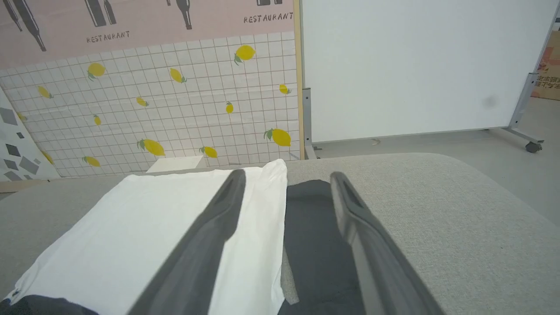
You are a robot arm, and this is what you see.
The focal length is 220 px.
Query: What distance is there between point x=248, y=110 and point x=69, y=32?
Options: 58.3 inches | 119.1 inches | 243.2 inches | 28.5 inches
Result: 28.5 inches
Query: How far is it from point x=130, y=156 over to point x=85, y=159?
Options: 23.7 inches | 15.1 inches | 9.6 inches
Result: 9.6 inches
Query: Report the depth value at point x=85, y=159.
Options: 40.7 inches | 77.1 inches | 21.5 inches
Result: 40.7 inches
Query: Judge whether point x=54, y=155 lies more than 80 inches away from the camera.
Options: Yes | No
Result: No
Query: Looking at this photo, is point x=130, y=156 farther from the camera than point x=69, y=32?
Options: Yes | No
Result: Yes
Query: Who is nearer to the camera, point x=328, y=124 or point x=248, y=110?
Options: point x=248, y=110 | point x=328, y=124
Result: point x=248, y=110
Query: What distance is there between point x=328, y=124 and point x=423, y=302?
Options: 21.2 inches | 43.7 inches
Result: 43.7 inches
Query: Please report the distance between the lens and point x=423, y=302.
Options: 3.9 inches | 2.0 inches
Result: 2.0 inches
